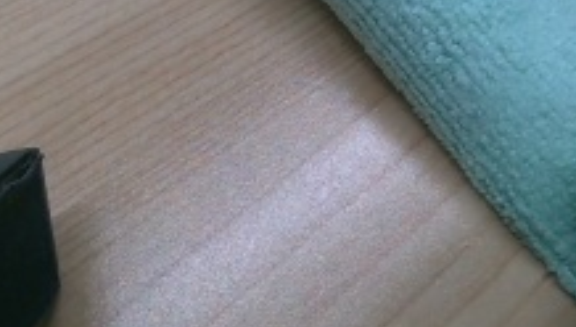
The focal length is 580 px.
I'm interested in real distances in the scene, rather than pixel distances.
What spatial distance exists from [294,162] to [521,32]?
0.149ft

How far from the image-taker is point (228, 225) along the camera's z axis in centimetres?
10.1

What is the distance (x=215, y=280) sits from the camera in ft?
0.318

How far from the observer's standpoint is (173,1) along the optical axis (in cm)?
12.2

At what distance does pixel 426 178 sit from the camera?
106 millimetres

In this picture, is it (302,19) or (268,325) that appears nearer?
(268,325)

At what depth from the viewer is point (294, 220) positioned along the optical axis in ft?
0.334

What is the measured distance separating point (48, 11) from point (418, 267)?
9.0 centimetres

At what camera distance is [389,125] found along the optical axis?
111 millimetres

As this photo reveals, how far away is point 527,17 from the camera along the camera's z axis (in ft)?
0.334

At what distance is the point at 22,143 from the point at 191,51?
3.7 cm

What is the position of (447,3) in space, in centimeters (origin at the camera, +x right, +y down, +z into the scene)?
(2.7, -2.7, 9.8)

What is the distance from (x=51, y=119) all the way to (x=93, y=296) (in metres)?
0.036

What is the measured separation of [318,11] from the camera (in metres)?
0.122

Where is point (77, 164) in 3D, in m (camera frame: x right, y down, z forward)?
(-0.039, 0.000, 0.105)

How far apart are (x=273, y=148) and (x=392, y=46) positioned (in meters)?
0.028

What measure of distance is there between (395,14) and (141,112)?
5.0 cm

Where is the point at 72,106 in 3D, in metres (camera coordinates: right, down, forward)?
(-0.041, -0.011, 0.110)

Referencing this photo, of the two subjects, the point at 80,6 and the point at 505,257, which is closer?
the point at 505,257

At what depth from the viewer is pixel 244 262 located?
98 mm

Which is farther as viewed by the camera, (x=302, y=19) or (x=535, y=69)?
(x=302, y=19)
